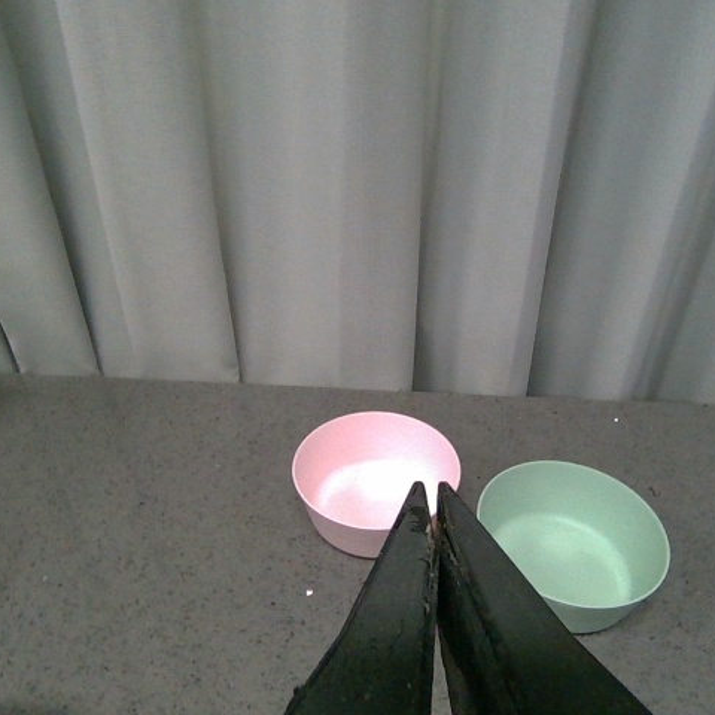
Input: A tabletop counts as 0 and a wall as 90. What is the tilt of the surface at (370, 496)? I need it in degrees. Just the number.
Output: 4
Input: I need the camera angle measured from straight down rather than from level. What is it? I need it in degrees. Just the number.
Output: 58
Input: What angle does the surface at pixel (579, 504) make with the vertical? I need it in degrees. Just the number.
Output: 19
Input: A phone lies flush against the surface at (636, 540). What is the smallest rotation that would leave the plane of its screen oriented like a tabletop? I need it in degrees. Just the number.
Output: 68
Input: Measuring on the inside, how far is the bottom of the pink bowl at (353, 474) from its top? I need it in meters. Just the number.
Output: 0.045
